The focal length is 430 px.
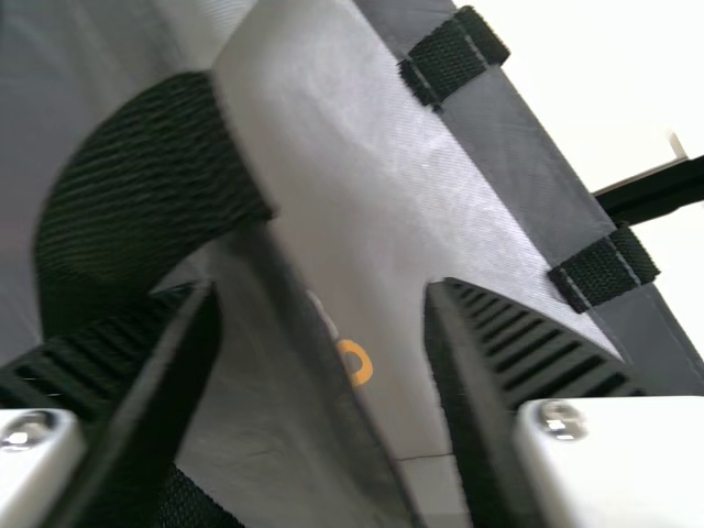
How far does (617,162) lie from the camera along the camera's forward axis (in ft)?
1.292

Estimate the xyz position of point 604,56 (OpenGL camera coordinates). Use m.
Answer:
(0.220, 0.181, -0.374)

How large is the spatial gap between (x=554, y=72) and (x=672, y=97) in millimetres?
100

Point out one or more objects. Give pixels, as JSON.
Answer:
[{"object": "black handle", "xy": [144, 198]}]

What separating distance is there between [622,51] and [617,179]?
0.110 metres

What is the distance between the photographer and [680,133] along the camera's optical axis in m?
0.352

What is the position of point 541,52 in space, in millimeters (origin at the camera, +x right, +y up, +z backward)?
(179, 200, -406)

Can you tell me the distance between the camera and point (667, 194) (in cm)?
37.1

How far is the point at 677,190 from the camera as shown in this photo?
1.198 ft

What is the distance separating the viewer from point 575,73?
15.48 inches

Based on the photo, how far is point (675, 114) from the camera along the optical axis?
1.156 feet

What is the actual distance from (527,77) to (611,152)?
10.7 cm

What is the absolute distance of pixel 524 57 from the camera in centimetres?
41.7

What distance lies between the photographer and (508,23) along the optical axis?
0.415 m

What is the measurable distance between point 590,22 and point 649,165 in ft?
0.445
